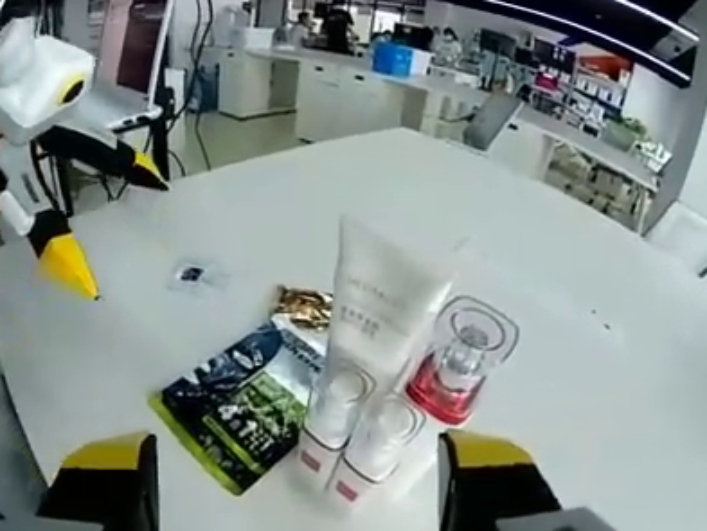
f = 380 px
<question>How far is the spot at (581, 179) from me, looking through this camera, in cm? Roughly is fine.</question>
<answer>About 354 cm</answer>
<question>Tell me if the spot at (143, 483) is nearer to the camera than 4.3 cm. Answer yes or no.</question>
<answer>No</answer>
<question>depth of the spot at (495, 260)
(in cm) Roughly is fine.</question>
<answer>About 56 cm</answer>
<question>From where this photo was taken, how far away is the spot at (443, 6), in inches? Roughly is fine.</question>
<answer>About 184 in</answer>
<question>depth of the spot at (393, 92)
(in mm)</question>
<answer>About 2604 mm</answer>
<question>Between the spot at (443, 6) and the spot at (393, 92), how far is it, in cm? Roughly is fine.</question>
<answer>About 354 cm</answer>
